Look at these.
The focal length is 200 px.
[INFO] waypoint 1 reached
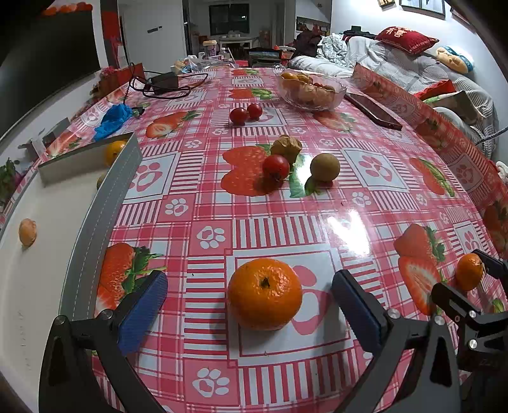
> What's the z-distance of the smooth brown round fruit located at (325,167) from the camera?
It's about 15 cm away.
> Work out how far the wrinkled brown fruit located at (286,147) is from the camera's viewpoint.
About 16 cm from the camera.
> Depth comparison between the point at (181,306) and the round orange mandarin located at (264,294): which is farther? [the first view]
It's the point at (181,306).
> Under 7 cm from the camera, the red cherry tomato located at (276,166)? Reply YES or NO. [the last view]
NO
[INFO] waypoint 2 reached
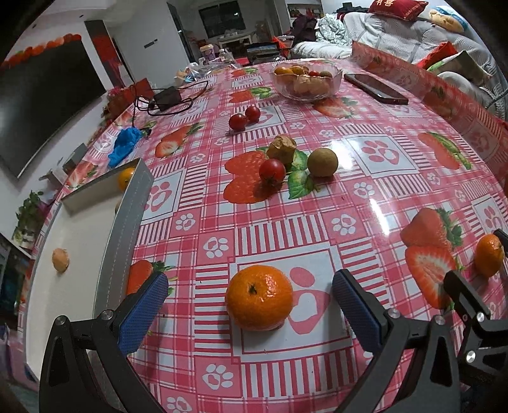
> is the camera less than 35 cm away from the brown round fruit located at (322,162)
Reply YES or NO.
YES
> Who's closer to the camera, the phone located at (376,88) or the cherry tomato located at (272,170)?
It's the cherry tomato.
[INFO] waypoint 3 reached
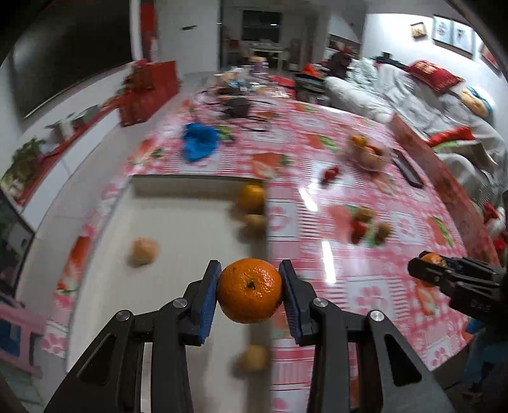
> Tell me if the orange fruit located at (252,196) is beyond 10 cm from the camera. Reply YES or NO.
YES
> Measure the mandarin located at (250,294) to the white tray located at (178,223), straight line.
I'd say 18 cm.
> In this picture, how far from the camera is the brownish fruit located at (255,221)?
The brownish fruit located at (255,221) sits about 23 cm away.
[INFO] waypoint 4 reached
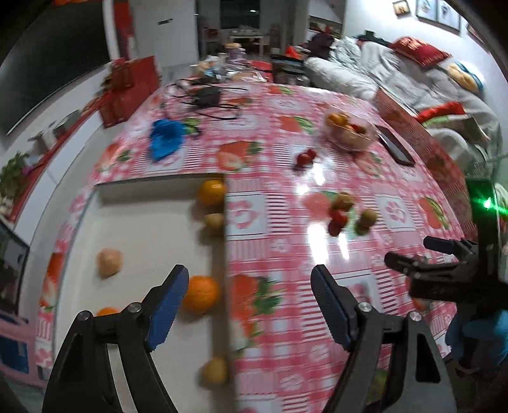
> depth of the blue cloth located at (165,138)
The camera is 33 cm from the blue cloth located at (165,138).
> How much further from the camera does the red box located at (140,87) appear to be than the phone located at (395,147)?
133 cm more distance.
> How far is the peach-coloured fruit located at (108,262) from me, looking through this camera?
Looks like 17 cm.
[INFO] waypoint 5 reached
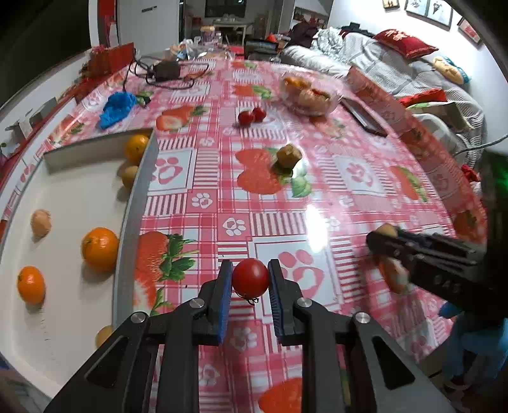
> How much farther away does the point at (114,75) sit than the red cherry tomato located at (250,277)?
About 23 cm.
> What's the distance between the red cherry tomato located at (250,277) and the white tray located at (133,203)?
11 cm or so.
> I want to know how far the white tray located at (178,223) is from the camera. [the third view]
Somewhere near 25 cm.
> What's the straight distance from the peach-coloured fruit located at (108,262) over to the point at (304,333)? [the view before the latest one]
I'd say 22 cm.
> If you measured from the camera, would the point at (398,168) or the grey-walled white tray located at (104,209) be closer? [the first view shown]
The grey-walled white tray located at (104,209) is nearer the lens.
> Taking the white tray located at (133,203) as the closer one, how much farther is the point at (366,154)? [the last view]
It's 13 cm deeper.
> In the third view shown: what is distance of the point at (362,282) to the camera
It's about 20 cm away.
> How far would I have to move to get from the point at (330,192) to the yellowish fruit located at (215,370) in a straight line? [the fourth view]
The distance is about 26 cm.
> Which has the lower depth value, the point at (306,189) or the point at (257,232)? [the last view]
The point at (257,232) is nearer the lens.
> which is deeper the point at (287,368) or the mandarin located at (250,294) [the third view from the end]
The point at (287,368) sits farther back.
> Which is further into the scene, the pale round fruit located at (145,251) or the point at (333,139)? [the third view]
The point at (333,139) lies farther out.
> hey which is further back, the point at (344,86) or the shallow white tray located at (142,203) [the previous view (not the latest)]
Farther: the point at (344,86)
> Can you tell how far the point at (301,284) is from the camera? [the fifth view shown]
Maybe 15 cm.
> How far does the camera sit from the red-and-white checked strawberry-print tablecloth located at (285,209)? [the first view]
14 cm from the camera.
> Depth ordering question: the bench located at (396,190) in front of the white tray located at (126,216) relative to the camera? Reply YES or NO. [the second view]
YES
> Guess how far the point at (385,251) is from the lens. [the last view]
Looks like 14 cm.
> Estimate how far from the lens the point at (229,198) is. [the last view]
19 cm or so.
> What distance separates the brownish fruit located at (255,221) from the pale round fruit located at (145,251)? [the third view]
My estimate is 13 cm.
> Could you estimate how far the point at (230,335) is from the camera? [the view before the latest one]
Roughly 16 cm.
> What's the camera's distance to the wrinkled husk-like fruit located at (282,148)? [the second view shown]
It's roughly 16 cm from the lens.
